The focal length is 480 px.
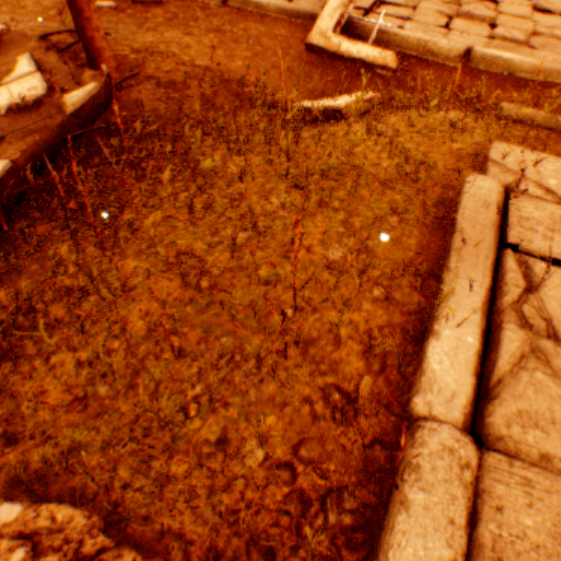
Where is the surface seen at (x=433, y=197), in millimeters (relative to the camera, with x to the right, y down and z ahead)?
(1509, -817, 4498)

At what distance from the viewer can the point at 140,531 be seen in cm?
281

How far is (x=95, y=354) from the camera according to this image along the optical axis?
3455 mm

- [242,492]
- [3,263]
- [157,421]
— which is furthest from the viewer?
[3,263]

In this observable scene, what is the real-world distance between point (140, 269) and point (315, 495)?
81.3 inches

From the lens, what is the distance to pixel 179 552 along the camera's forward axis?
2.74 m

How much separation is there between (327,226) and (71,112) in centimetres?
310

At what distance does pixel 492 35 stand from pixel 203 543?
9.80m

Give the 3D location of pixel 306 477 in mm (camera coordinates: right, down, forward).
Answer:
(168, 1089, 2940)

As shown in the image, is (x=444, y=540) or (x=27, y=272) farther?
(x=27, y=272)

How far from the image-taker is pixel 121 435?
3.13m

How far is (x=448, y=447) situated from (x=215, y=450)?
4.37ft

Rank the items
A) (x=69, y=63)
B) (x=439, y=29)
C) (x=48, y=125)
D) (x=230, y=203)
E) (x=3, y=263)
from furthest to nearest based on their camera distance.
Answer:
1. (x=439, y=29)
2. (x=69, y=63)
3. (x=48, y=125)
4. (x=3, y=263)
5. (x=230, y=203)

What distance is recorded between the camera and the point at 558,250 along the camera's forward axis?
12.5 feet

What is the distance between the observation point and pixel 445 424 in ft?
9.28

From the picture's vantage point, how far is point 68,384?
10.7 feet

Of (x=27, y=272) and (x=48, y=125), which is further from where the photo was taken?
(x=48, y=125)

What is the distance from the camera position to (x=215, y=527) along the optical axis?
2.80 metres

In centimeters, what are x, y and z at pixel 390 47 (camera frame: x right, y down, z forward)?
(207, -443, 839)

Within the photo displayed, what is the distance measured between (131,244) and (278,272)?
1301mm

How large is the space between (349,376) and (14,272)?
121 inches

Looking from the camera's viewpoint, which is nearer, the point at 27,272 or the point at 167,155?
the point at 27,272

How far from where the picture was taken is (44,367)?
349cm
